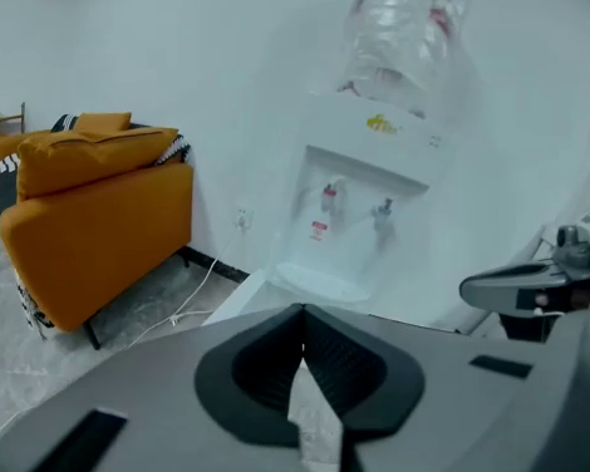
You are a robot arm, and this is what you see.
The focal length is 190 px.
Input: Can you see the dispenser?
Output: Yes
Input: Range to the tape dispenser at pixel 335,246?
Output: Not found
